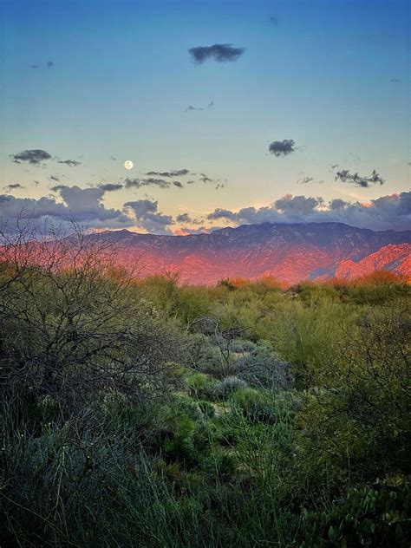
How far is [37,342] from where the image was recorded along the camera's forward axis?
295 inches

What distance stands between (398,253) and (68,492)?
3699cm

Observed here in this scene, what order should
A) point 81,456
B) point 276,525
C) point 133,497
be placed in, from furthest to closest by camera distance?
point 81,456, point 133,497, point 276,525

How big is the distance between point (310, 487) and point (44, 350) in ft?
13.3

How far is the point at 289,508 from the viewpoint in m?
4.31

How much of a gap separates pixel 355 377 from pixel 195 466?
2.64m

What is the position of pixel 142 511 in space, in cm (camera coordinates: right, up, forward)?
(-45, -170, 374)

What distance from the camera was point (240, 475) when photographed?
600 cm

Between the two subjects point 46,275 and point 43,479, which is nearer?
point 43,479

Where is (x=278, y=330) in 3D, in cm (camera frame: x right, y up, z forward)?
(206, -160, 1468)

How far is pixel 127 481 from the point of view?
4141 millimetres

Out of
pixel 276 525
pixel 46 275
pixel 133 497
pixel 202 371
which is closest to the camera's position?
pixel 276 525

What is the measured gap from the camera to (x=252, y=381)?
9234 mm

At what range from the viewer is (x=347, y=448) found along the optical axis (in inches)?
192

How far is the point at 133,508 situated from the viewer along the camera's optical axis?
345 cm

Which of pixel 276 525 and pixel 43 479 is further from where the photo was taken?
pixel 43 479

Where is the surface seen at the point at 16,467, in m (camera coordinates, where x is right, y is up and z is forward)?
(-1.54, -1.58, 4.24)

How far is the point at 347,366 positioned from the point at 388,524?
12.1 feet

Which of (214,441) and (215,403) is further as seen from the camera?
(215,403)

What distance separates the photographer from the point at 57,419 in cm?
652

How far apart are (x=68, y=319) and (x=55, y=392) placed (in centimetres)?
125

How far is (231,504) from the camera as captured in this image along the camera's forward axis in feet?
14.8

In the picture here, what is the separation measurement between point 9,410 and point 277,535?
3631mm
